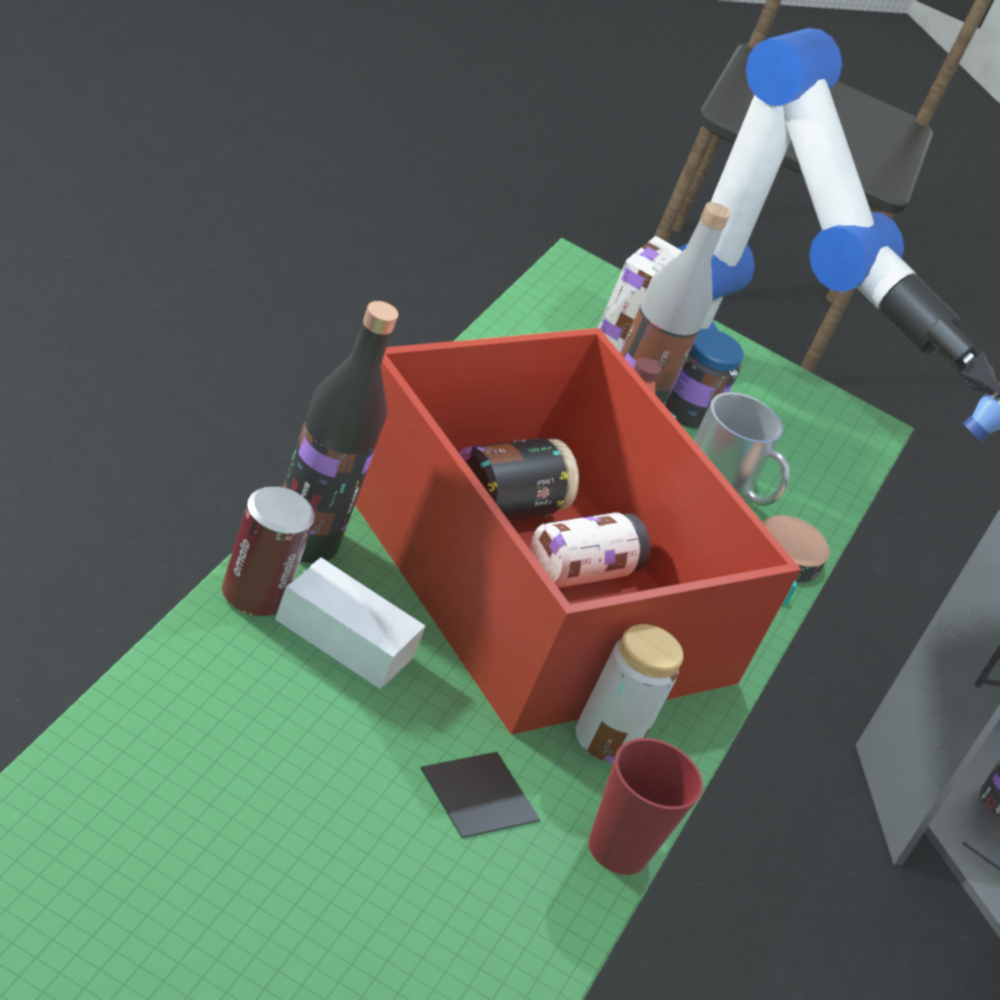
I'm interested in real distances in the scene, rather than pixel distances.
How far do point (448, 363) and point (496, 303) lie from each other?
0.414 metres

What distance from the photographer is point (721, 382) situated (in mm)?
2548

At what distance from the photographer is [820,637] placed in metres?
3.702

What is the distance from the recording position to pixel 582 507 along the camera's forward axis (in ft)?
7.864

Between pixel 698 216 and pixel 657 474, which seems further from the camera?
pixel 698 216

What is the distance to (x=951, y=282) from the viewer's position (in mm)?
4865

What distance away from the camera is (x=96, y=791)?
73.36 inches

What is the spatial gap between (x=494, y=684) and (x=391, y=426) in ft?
0.981

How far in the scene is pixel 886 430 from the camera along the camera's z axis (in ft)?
8.965

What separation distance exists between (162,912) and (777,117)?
4.043ft

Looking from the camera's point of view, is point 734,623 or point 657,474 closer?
point 734,623

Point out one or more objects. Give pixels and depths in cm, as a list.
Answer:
- mug (743, 443): 241.0 cm
- cup (637, 819): 192.8 cm

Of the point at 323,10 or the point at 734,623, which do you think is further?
the point at 323,10

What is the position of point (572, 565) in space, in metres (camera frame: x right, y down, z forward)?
(0.077, 0.069, 2.229)

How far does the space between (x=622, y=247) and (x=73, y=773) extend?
2.829 metres

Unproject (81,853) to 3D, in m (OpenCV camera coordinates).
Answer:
(-0.359, 0.303, 1.806)

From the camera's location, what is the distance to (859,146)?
13.688 ft

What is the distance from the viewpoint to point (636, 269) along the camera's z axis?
249.4 cm
